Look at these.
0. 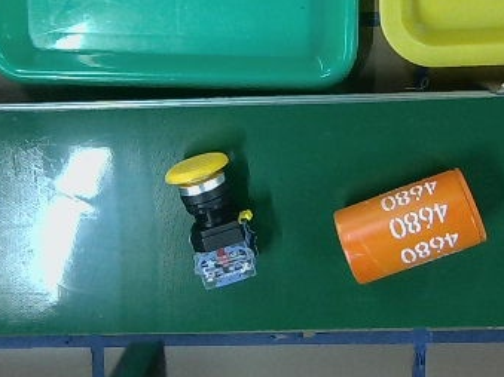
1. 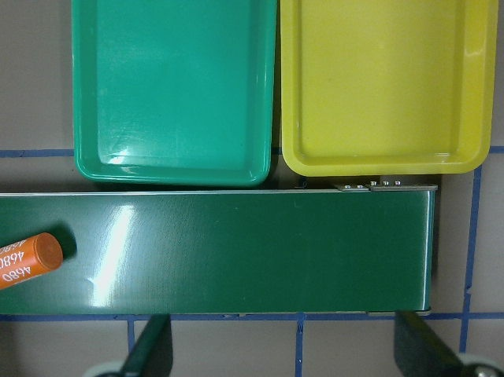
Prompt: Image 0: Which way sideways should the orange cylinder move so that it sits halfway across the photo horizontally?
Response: Left.

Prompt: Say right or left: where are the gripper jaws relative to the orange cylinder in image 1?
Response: Right.

